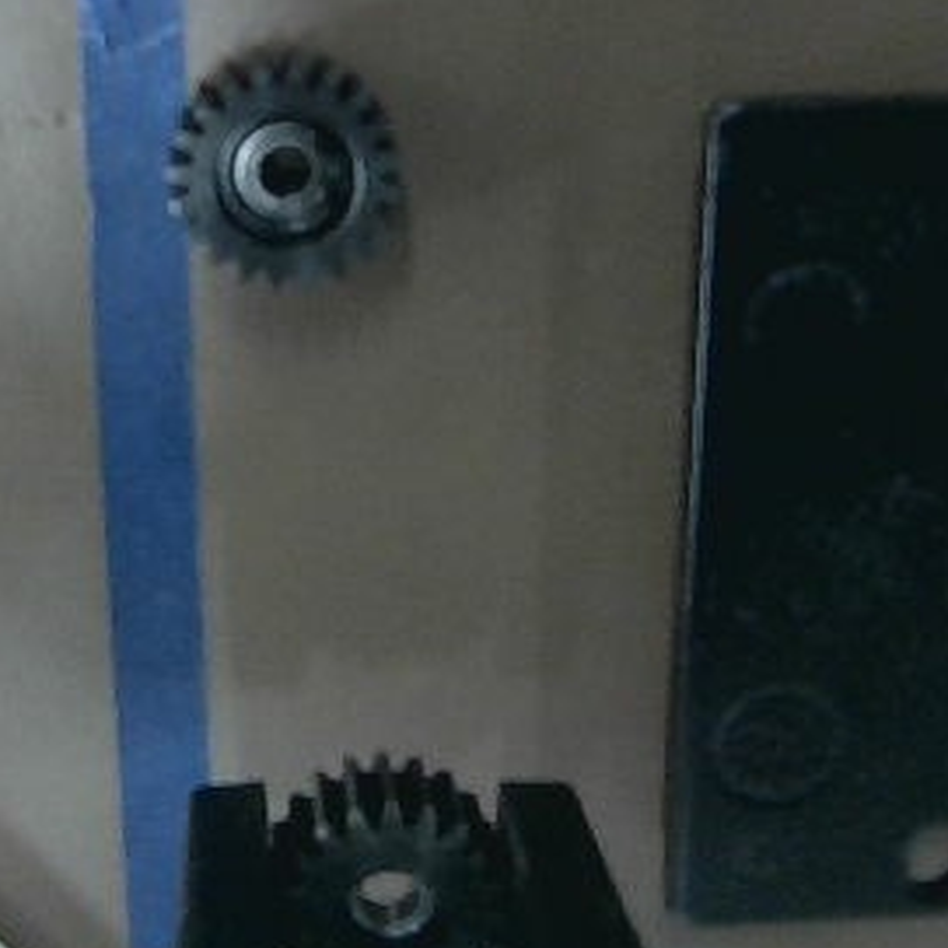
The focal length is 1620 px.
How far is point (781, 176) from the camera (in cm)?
15.2
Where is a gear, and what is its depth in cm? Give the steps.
Pixel: (281, 159)
Edge pixels: (285, 50), (285, 281)
Size in pixels = 281 - 50 = 231 px
Physical size: about 2.2 cm
Distance = focal length * physical size / size in pixels = 1620 * 2.2 / 231 = 15.4 cm
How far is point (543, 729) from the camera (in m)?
0.179
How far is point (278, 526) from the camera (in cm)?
17.1
